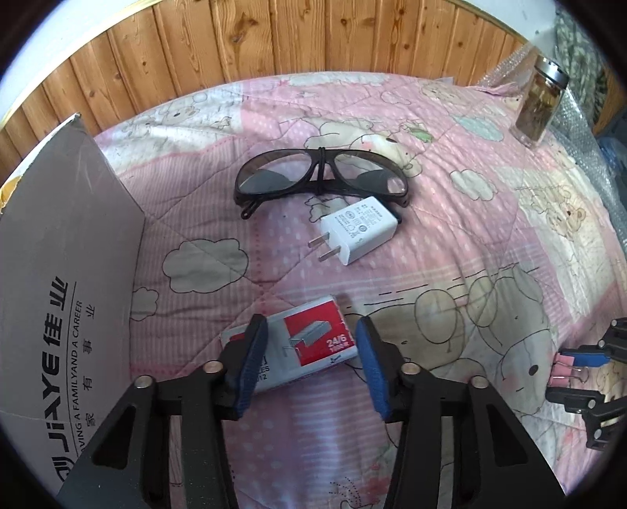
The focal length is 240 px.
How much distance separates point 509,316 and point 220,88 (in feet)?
1.555

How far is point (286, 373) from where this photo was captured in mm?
111

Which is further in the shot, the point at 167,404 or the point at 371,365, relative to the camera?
the point at 371,365

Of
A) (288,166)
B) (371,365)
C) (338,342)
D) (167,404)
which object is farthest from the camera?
(288,166)

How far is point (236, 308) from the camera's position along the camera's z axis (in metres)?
0.142

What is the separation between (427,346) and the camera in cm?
12.7

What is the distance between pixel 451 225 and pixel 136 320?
0.250 meters

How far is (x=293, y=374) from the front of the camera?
4.36 inches

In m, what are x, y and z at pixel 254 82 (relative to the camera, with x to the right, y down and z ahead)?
(-0.092, -0.290, 0.312)

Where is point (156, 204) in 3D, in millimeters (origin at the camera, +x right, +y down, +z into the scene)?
(-143, -51, 188)

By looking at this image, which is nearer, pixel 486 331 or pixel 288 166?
pixel 486 331

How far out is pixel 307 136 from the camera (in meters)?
0.225

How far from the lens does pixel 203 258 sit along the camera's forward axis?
160mm

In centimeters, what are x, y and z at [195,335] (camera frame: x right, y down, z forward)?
(-7.1, 4.7, 13.3)

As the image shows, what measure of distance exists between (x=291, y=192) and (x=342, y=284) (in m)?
0.084

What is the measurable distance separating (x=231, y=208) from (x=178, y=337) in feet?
0.340

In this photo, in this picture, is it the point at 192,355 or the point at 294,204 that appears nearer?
the point at 192,355

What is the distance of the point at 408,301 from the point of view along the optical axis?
0.466ft

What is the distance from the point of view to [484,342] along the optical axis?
0.124m

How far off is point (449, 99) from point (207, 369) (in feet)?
1.610

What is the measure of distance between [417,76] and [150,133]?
1.688ft

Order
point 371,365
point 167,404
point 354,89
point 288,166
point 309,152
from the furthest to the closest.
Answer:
point 354,89 → point 288,166 → point 309,152 → point 371,365 → point 167,404

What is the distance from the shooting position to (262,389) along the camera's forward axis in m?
0.108
